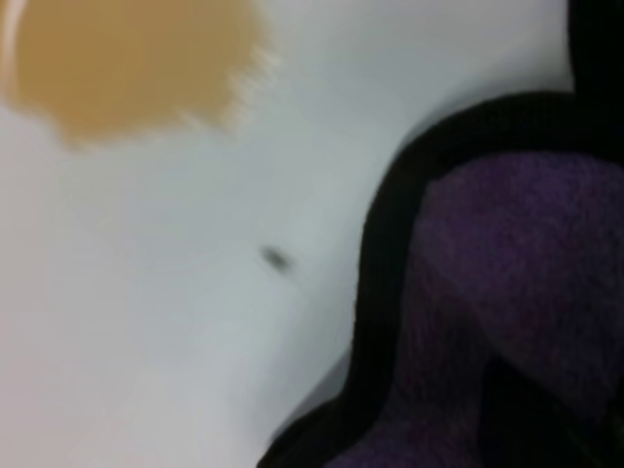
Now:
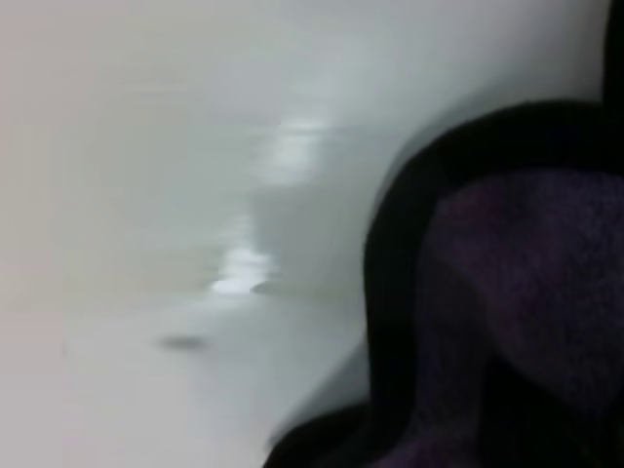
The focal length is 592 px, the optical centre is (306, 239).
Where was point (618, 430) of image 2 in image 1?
on the gripper
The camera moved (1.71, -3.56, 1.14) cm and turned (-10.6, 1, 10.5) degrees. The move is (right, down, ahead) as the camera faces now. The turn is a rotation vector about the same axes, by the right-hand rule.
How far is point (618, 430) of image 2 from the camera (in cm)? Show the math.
Same point in image 1: it moves with the camera, so can't triangulate
Estimated depth ≈ 10.6 cm
